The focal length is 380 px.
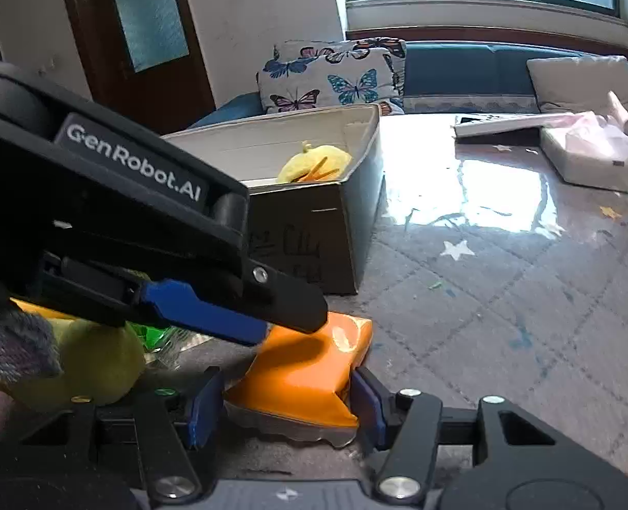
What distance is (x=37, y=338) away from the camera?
0.084 metres

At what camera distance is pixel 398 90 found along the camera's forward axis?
1.564m

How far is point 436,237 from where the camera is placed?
0.870 feet

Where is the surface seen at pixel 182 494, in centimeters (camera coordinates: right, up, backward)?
(-2.1, -3.8, -5.0)

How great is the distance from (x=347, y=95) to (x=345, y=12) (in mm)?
862

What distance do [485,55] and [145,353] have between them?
190.5 cm

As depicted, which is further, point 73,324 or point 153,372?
point 153,372

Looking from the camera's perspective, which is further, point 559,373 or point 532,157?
point 532,157

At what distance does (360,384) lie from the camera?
0.391ft

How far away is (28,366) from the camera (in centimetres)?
8.1

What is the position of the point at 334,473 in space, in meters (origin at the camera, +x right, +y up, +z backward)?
(0.009, -0.086, -0.134)

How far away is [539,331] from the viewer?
6.97 inches

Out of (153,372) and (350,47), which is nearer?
(153,372)

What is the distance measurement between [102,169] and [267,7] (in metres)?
2.101

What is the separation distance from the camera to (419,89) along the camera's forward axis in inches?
65.12

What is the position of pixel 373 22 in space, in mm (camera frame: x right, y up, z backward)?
(396, 1472, -2088)

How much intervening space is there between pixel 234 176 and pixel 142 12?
2.477 m

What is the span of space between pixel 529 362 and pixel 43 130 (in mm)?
207

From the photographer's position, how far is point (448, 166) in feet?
1.212

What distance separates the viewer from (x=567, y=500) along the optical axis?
0.141ft

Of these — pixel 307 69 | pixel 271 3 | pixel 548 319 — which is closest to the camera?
pixel 548 319

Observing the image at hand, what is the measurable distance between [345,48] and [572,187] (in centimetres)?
150.6

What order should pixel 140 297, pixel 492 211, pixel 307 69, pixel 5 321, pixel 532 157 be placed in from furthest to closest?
pixel 307 69 > pixel 532 157 > pixel 492 211 > pixel 140 297 > pixel 5 321
